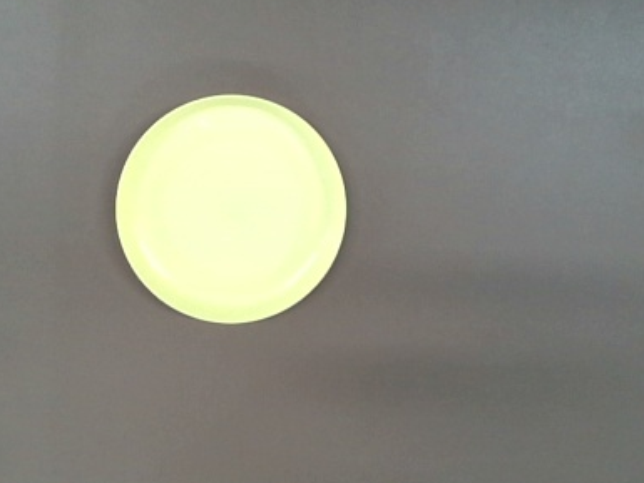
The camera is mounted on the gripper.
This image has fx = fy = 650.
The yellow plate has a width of 18.6 centimeters.
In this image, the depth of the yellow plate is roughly 53.1 centimeters.
